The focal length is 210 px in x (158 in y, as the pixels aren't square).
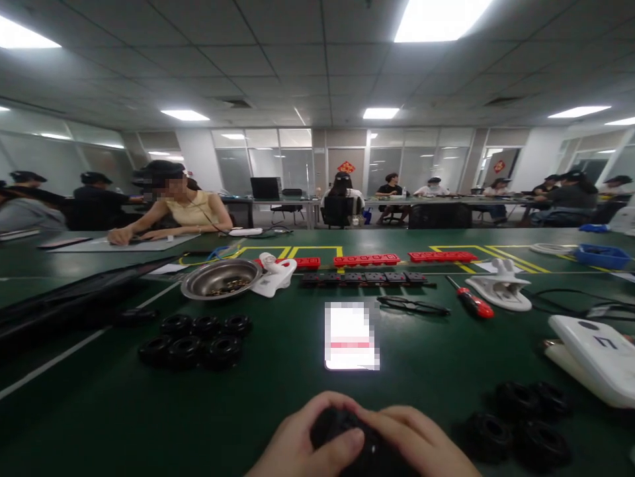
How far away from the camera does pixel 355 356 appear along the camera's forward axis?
0.293 m

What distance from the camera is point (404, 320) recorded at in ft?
1.210

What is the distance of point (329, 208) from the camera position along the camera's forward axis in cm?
261.9

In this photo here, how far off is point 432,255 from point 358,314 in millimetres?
364

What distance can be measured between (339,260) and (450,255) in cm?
34.6

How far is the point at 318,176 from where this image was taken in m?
5.175

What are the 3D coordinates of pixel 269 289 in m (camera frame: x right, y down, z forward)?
(-0.108, 0.156, 0.486)

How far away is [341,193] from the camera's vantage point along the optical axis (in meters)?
2.383

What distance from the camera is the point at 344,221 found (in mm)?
2690

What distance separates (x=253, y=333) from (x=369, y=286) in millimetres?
283

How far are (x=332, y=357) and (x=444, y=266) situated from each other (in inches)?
21.73

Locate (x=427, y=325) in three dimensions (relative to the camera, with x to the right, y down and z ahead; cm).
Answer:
(19.8, 20.8, 35.1)

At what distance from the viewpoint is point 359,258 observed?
598mm

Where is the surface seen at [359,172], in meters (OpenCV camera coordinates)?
(1.103, -2.257, 5.271)

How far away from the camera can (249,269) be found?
0.549 metres

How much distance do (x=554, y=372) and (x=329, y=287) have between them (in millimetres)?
394

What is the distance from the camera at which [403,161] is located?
5.239 metres
